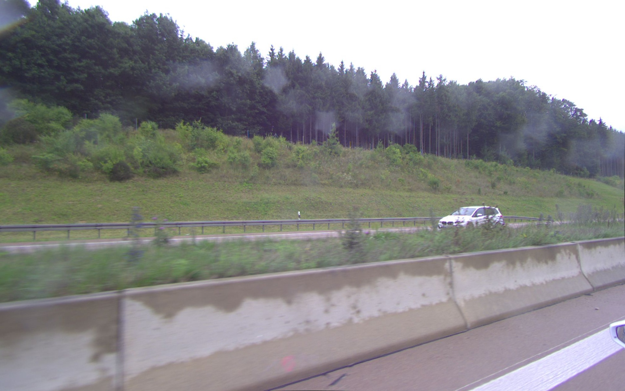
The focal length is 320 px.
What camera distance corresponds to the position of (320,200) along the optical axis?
33248 millimetres

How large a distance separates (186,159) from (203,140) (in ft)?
20.6

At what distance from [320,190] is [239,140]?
12.9 m

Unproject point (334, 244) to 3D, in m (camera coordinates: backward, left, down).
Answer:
(-4.53, -0.28, 0.63)

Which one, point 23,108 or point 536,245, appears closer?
point 536,245

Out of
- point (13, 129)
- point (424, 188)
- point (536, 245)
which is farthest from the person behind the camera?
point (424, 188)

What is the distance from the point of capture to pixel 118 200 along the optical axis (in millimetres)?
23788

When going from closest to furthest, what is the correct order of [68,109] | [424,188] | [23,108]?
[23,108] → [68,109] → [424,188]

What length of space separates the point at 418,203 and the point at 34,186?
36908mm

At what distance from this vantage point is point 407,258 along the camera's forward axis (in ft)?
12.6

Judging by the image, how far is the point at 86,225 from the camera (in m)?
16.8

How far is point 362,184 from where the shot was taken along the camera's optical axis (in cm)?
4120

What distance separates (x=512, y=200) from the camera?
5306 cm

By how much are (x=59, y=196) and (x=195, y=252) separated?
82.7ft

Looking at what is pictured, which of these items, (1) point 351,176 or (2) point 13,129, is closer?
(2) point 13,129

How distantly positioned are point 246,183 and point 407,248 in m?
29.6

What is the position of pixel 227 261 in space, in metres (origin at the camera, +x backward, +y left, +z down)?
(-2.83, 0.77, 0.54)

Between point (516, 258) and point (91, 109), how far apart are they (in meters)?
48.2

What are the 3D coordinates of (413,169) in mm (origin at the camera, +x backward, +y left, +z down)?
(-51150, -15819, -4314)

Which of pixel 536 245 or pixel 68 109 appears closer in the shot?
pixel 536 245

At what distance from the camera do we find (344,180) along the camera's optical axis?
4030 cm

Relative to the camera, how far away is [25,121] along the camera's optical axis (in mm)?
29326

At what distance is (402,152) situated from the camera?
58.1m
